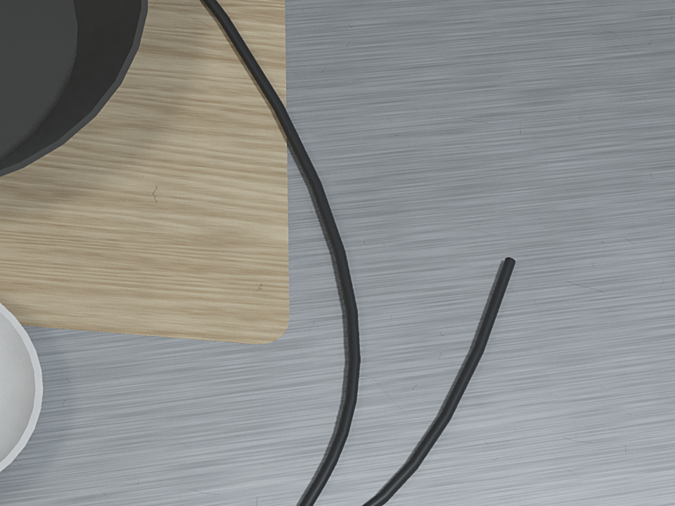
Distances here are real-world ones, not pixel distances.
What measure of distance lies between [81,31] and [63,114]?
5.5 cm

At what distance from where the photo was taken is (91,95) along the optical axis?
103.3 centimetres

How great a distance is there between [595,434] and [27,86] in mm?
295

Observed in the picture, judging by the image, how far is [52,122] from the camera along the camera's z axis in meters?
1.045

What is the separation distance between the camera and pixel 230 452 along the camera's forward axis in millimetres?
994

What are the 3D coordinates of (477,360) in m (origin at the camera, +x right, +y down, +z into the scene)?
(0.061, 0.047, 1.036)

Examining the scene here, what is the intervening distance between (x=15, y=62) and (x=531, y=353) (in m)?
0.265

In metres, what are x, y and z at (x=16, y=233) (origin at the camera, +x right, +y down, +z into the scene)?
(-0.139, -0.008, 1.026)

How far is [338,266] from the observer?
1047 millimetres

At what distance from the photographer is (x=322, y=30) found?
3.666 feet

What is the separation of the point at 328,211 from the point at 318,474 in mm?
130

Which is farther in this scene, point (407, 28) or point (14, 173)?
point (407, 28)

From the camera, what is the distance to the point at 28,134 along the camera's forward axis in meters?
1.049

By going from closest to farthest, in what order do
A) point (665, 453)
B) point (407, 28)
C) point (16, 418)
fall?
point (16, 418)
point (665, 453)
point (407, 28)

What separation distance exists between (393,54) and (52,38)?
161 mm

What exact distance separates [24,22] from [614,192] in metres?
0.282

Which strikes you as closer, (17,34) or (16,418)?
(16,418)

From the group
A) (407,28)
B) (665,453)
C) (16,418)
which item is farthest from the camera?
(407,28)

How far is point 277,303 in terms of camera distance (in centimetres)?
103.5

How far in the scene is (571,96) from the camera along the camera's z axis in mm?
1128

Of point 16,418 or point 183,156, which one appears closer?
point 16,418

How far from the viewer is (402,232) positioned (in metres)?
1.068

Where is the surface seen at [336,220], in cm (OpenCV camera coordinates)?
(0.0, -1.5, 106.4)
